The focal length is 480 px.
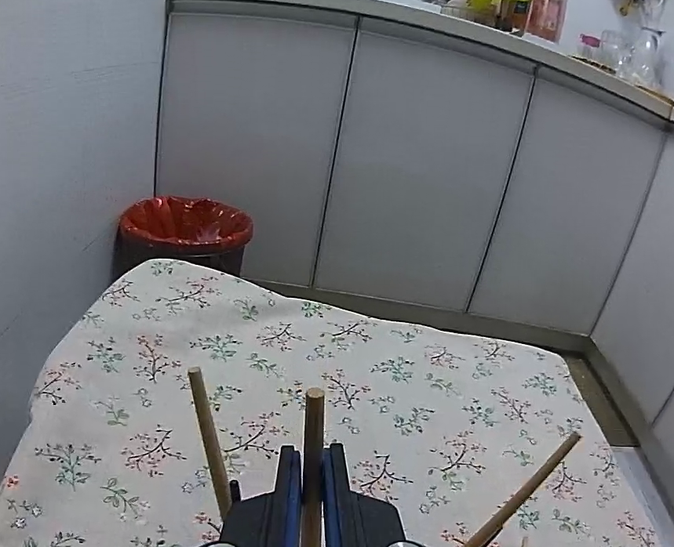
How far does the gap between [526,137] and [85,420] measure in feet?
3.375

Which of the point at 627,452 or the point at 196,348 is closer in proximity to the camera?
the point at 196,348

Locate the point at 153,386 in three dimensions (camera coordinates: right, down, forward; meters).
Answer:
(-0.181, 0.108, 0.443)

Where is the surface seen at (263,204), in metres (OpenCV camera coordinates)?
(-0.167, -0.159, 1.095)

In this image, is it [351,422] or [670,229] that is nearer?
[351,422]

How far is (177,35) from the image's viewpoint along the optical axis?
0.920 meters

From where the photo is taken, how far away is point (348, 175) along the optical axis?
106.9 cm

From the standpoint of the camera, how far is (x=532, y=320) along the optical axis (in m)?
1.244

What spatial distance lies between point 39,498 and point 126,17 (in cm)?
77.4

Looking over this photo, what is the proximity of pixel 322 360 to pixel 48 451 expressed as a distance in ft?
1.014

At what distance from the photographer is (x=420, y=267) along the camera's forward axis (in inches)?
46.03

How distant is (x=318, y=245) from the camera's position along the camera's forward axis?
1142mm

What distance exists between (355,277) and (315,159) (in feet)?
1.002

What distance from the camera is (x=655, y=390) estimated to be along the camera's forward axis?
941mm

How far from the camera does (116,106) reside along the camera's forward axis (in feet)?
2.516

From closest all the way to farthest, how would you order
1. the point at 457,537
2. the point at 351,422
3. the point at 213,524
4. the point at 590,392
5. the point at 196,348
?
the point at 213,524 → the point at 457,537 → the point at 351,422 → the point at 196,348 → the point at 590,392

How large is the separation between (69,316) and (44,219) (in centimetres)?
19.0

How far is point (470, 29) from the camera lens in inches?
35.93

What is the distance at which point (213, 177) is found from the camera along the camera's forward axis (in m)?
1.064

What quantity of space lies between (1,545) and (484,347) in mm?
593

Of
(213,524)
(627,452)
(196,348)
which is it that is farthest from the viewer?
(627,452)

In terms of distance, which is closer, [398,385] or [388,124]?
[398,385]

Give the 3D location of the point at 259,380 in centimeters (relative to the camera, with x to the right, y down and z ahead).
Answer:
(-8.1, 11.0, 48.9)
